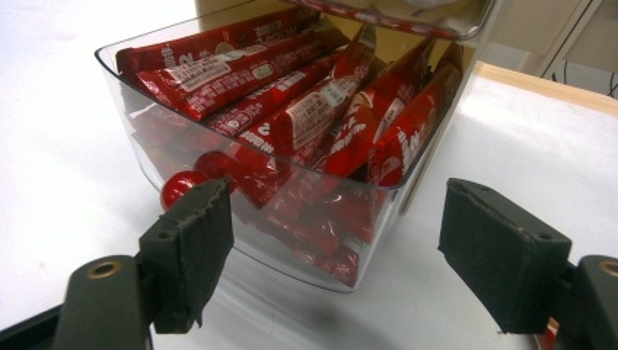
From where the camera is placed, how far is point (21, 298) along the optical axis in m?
0.132

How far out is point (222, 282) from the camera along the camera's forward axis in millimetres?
144

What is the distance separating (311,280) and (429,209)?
0.085 m

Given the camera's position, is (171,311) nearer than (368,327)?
Yes

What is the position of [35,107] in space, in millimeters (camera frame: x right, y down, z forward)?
(-194, -48, 223)

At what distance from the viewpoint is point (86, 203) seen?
0.169m

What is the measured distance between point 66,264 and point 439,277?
175 millimetres

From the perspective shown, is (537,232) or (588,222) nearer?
(537,232)

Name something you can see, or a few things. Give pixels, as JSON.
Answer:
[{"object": "small red knob", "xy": [177, 187]}]

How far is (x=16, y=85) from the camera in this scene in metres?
0.241

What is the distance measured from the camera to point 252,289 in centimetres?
14.3

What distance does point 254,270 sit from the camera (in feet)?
0.490

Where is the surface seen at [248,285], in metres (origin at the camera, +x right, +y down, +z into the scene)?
(-0.027, 0.050, 0.144)

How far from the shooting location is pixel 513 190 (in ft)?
0.660

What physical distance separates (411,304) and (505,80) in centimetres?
31.6

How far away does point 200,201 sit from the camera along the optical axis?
0.079 meters

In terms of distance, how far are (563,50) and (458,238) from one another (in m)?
1.520

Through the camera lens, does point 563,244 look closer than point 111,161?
Yes
